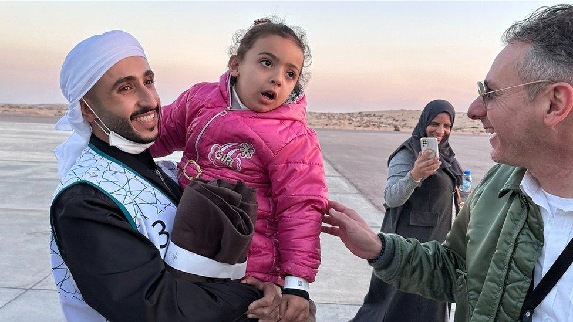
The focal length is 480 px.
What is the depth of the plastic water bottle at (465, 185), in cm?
407.4
